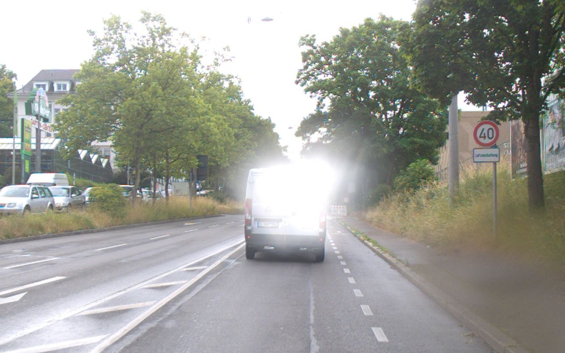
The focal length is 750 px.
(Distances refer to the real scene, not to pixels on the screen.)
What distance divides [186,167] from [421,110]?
18311mm

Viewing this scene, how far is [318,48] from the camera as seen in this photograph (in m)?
59.4

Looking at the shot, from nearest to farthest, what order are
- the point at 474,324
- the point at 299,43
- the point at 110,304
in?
the point at 474,324
the point at 110,304
the point at 299,43

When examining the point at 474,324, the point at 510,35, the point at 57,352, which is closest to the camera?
the point at 57,352

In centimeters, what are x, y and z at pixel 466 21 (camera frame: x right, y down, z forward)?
(410, -330, 1701)

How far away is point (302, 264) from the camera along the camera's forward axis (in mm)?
17188

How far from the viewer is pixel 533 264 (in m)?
13.1

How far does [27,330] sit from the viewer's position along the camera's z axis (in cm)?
798

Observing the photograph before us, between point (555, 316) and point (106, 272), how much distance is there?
8.57 metres

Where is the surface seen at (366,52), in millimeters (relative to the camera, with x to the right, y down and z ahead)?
(6451, -9061, 57994)

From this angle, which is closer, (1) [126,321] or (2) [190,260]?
(1) [126,321]

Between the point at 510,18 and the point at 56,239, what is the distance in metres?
15.3

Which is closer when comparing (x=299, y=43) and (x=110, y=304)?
(x=110, y=304)

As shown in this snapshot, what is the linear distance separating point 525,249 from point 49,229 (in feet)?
59.1

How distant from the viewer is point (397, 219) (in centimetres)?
3506

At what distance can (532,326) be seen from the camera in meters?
8.57

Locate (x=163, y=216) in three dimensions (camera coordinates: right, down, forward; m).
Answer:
(-7.06, 2.27, 44.12)

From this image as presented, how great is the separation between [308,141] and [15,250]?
43.4 meters

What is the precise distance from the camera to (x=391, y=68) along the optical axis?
57420 millimetres

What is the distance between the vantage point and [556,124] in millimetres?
20314

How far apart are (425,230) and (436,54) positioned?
7427 millimetres

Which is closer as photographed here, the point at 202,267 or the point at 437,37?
the point at 202,267

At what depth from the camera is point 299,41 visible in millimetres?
60092
